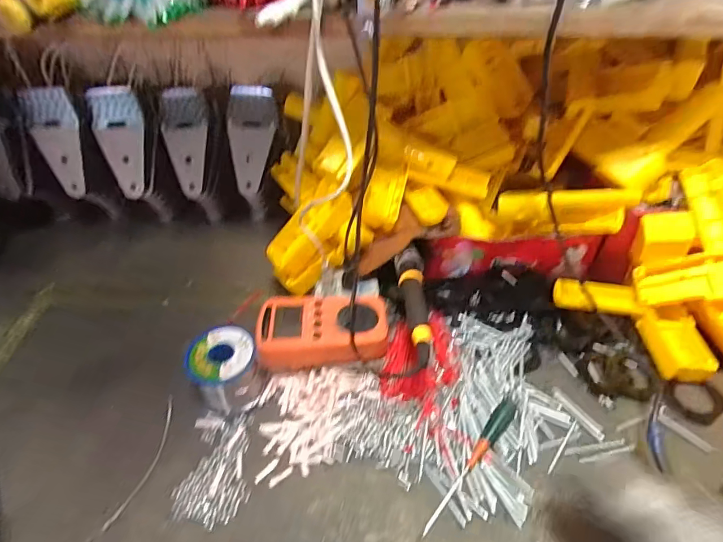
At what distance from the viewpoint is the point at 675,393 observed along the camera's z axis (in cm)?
45.3

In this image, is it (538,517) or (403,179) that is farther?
(403,179)

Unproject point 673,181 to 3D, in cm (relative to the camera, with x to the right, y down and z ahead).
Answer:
(36.4, -10.4, 51.0)

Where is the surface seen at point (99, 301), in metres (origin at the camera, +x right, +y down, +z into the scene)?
(-0.373, 0.044, 0.624)

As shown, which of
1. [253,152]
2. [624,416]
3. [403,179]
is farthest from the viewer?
[253,152]

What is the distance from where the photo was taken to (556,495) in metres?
0.379

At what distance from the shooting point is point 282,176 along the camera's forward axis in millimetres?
555

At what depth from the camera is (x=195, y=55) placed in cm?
62.6

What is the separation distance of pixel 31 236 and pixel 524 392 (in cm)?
71.1

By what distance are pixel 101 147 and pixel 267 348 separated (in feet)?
1.233

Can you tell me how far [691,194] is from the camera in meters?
0.477

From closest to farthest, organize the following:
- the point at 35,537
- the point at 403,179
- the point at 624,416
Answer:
1. the point at 35,537
2. the point at 624,416
3. the point at 403,179

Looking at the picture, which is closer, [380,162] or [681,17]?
[681,17]

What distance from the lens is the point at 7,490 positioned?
392 mm

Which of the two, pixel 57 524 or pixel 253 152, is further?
pixel 253 152

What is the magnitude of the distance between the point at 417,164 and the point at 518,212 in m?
0.129

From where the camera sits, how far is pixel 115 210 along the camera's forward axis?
0.655m

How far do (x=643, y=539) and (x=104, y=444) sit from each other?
0.431 metres

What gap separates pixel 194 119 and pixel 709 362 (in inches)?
26.16

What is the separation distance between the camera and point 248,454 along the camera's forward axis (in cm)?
40.8

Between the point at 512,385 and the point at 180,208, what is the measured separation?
532mm

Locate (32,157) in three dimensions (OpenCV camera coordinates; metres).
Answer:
(-0.429, -0.148, 0.570)

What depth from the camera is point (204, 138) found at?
598mm
